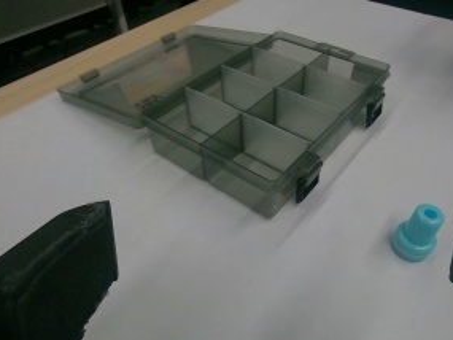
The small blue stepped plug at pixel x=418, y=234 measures 2.5 cm across.
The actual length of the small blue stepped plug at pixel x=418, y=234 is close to 4.0 cm.
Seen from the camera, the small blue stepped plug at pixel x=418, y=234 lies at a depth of 21.6 cm.
